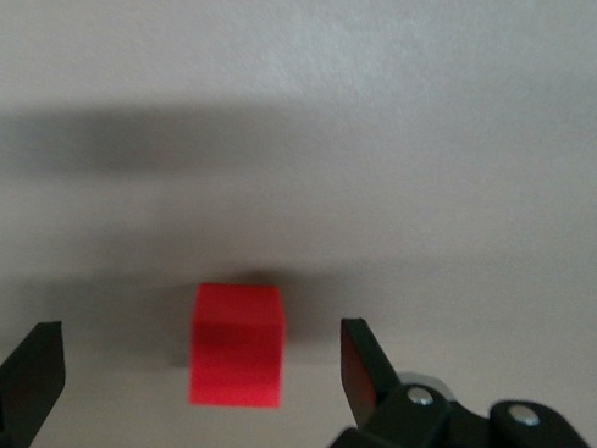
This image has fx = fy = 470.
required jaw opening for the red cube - 3 centimetres
